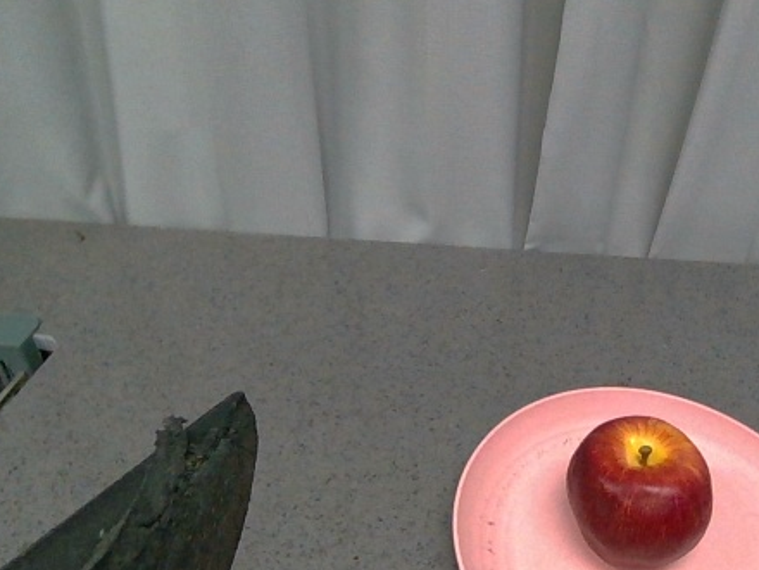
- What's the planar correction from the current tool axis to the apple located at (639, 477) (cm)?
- The gripper should go 7.7 cm to the right and 19.6 cm down.
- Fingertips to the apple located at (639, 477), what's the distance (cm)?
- The apple located at (639, 477) is 27.9 cm away.
